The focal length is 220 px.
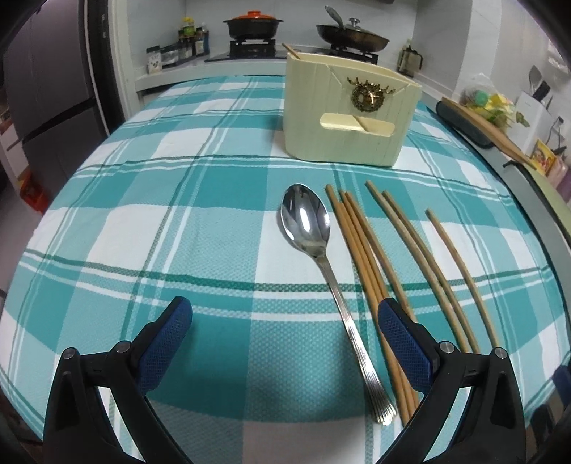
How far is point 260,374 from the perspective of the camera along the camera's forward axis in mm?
118

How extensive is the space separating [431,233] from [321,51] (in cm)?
117.3

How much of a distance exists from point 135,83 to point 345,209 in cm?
83.3

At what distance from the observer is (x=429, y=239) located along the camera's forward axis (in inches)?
7.80

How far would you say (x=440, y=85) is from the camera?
2.173 ft

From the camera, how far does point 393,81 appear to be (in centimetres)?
18.1

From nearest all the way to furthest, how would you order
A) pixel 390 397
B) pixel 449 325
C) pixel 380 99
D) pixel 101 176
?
pixel 390 397 → pixel 449 325 → pixel 380 99 → pixel 101 176

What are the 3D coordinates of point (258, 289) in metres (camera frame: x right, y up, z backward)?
(-0.020, -0.041, -0.157)

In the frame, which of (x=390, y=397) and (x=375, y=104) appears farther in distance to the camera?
(x=375, y=104)

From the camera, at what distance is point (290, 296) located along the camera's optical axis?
0.154m

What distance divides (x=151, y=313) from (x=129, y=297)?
0.026m

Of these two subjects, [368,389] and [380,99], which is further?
[380,99]

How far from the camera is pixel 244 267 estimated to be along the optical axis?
16.7cm

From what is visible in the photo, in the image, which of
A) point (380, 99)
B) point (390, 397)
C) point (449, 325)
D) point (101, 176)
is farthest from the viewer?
point (101, 176)

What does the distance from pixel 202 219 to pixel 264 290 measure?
0.295 ft

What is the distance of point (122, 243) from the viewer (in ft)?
0.562

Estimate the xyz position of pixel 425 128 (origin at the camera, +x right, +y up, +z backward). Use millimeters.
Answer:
(332, 246, -414)

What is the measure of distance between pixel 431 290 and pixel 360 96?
0.671ft

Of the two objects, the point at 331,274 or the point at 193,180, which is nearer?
the point at 331,274

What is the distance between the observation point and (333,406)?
0.343 ft

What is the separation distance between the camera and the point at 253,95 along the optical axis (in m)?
0.440

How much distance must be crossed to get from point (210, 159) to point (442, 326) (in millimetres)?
305

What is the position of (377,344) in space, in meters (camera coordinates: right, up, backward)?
(0.065, -0.078, -0.132)
